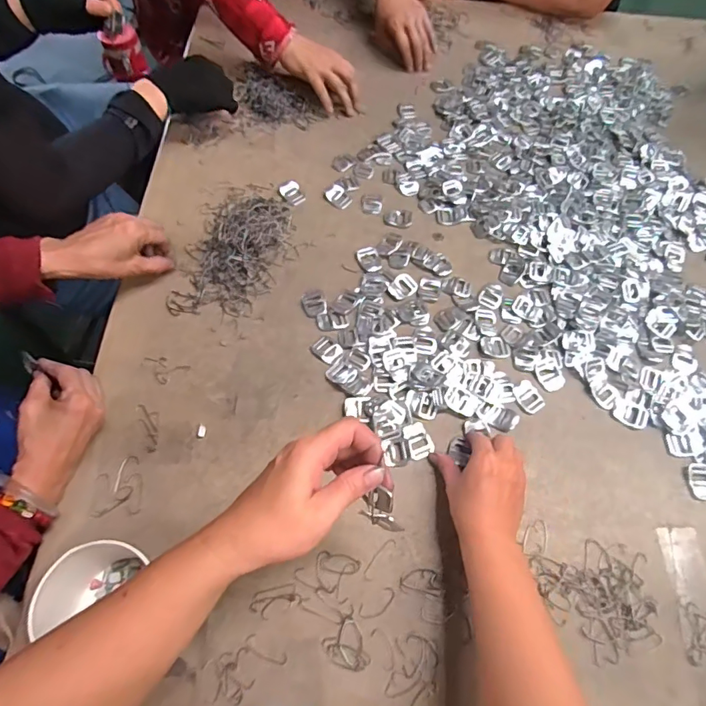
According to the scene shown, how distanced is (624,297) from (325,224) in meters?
0.415

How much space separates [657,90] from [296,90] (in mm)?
636

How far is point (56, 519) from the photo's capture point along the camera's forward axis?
483 millimetres

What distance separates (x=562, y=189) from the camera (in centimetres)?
71.0

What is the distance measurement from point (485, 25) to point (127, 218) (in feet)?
2.549

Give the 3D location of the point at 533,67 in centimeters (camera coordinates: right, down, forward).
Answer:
(32.3, -51.0, 85.7)

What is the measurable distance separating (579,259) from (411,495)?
0.405 metres

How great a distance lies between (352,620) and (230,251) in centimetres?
45.7

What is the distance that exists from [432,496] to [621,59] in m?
0.907

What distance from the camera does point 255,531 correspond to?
293mm

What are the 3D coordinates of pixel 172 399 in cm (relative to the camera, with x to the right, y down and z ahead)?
(-20.1, 5.3, 55.3)

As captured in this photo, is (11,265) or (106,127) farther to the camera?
(106,127)

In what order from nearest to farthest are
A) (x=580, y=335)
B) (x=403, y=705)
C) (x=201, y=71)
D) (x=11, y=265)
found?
(x=403, y=705), (x=11, y=265), (x=580, y=335), (x=201, y=71)

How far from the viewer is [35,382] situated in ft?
1.672

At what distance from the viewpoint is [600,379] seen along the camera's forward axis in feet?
1.867

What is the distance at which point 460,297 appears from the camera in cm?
62.9

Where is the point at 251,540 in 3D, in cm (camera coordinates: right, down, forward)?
(-6.0, 11.3, 29.2)

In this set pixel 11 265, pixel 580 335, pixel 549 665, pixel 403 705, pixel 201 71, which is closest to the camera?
pixel 549 665

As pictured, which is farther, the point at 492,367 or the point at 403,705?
the point at 492,367

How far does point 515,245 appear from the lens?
67.1 cm

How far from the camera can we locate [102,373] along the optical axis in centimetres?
56.3

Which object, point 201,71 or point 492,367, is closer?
point 492,367

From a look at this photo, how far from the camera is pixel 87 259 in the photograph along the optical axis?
55.0 centimetres
